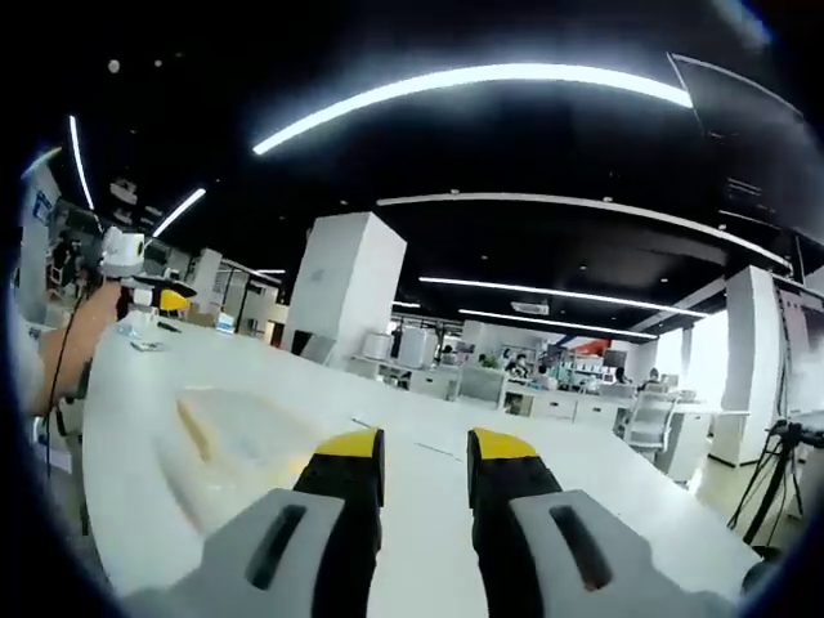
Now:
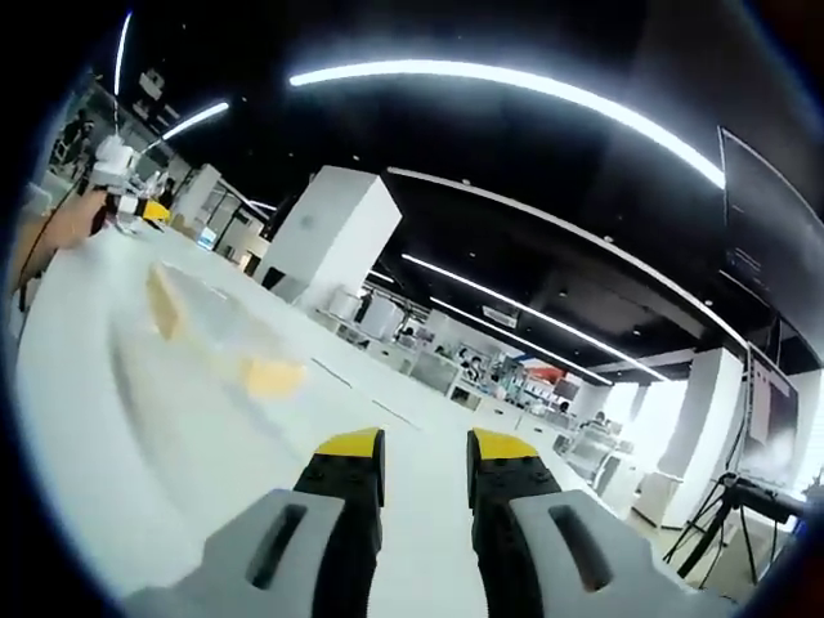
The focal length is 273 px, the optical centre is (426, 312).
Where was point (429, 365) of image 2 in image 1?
[473, 378]
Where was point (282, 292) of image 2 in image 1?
[312, 353]
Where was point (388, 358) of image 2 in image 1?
[432, 385]
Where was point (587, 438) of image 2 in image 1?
[646, 401]
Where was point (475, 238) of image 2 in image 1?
[482, 241]
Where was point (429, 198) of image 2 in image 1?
[425, 218]
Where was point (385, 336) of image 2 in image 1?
[424, 364]
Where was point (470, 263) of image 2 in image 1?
[485, 265]
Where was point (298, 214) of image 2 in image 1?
[306, 271]
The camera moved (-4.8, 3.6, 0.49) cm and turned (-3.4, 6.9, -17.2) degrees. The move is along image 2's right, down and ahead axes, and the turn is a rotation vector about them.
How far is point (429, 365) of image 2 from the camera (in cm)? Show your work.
Match in image 1: (473, 378)
Lens distortion: small
Corrected for the turn = (473, 378) rotated by (3.4, -6.9, 17.2) degrees = (421, 367)
Parallax in x = 421 - 429 = -8 px, too small to triangulate
Depth by eye ≈ 240.1 cm
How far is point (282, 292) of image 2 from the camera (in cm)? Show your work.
Match in image 1: (312, 353)
Lens distortion: too large to triangulate
Depth by eye ≈ 178.9 cm
